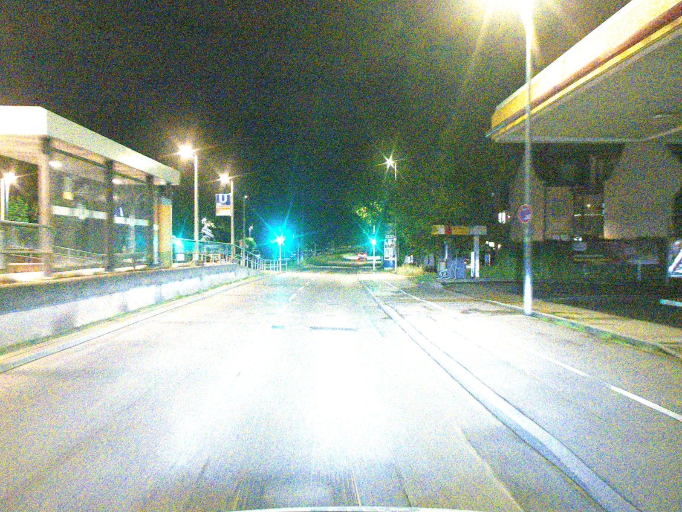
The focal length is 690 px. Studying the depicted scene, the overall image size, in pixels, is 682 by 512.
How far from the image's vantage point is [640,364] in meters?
8.97

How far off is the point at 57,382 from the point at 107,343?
3487 mm

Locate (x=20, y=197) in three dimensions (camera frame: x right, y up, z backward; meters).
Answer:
(-23.63, 4.12, -50.29)

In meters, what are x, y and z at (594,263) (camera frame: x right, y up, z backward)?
(11.75, -0.34, -32.13)

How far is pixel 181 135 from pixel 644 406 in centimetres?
7004

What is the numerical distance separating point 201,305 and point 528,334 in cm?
1085

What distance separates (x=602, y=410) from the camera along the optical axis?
255 inches

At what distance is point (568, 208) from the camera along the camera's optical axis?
185 ft

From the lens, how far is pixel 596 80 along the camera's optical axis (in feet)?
47.3

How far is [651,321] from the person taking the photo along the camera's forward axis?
14787 millimetres

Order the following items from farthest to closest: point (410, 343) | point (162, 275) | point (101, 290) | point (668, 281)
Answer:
1. point (668, 281)
2. point (162, 275)
3. point (101, 290)
4. point (410, 343)

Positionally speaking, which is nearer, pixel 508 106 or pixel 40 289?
pixel 40 289

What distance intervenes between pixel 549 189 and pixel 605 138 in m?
34.7

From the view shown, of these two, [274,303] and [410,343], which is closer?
[410,343]

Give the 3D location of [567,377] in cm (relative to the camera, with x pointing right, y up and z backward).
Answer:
(266, -136, -812)

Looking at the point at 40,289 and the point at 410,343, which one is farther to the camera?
the point at 410,343

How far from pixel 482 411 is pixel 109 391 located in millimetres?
4040

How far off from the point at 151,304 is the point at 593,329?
1101cm

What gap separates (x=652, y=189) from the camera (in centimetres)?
3726

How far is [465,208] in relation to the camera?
33840mm

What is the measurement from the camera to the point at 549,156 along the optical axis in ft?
198

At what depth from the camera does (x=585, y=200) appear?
55.7 m

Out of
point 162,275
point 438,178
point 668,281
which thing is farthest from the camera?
point 438,178
